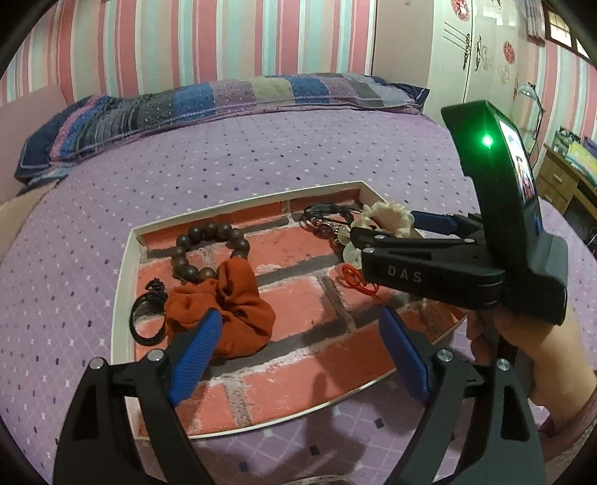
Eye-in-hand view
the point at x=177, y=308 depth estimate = 136 mm
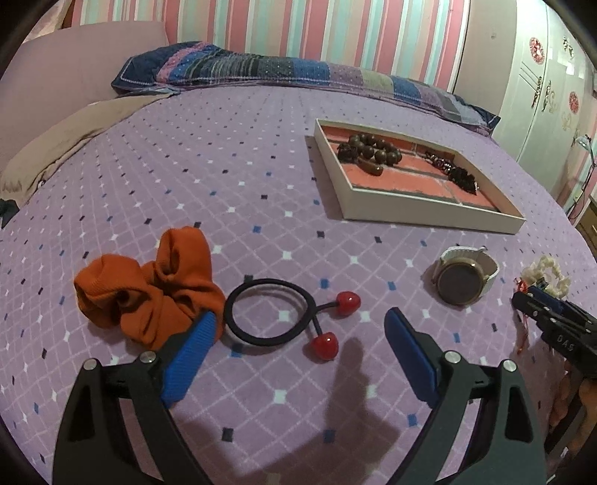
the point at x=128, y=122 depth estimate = 438 mm
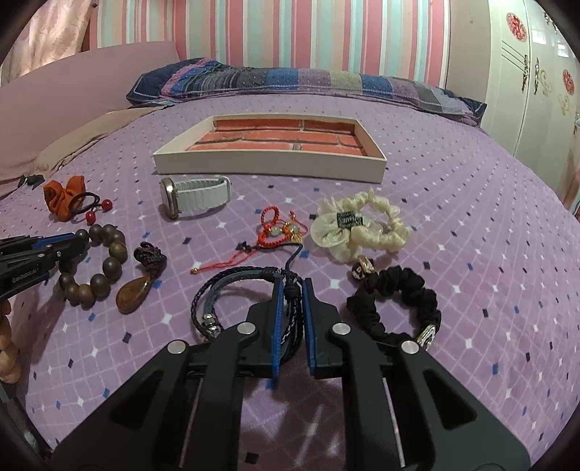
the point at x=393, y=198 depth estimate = 244 mm
